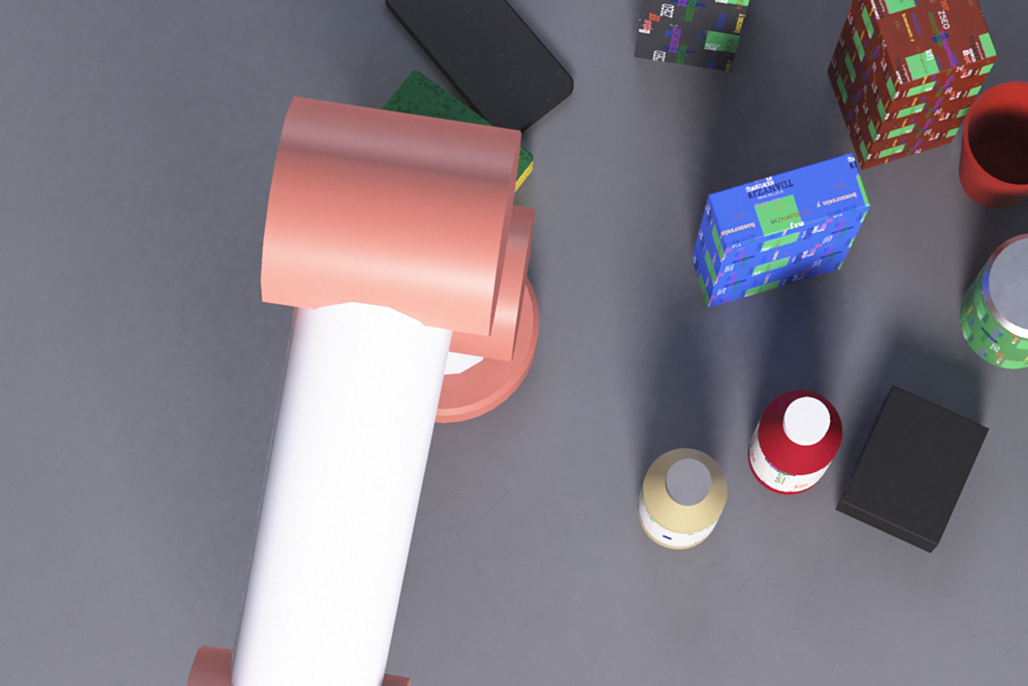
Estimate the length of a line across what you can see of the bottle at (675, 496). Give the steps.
Real size ~ 5.6 cm
Opposite edges: (643, 483), (720, 514)
Size in the image = sqrt((720 - 643)**2 + (514 - 483)**2) = 83 px
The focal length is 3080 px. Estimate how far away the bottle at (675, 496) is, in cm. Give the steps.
Distance from the camera = focal length * real size / size in the image = 3080 * 5.6 / 83 = 207.8 cm
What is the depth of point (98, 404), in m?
2.186
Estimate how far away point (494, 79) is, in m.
2.230
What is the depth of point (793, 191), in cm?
203.4
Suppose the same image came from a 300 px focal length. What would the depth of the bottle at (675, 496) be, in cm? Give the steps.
Distance from the camera = focal length * real size / size in the image = 300 * 5.6 / 83 = 20.2 cm
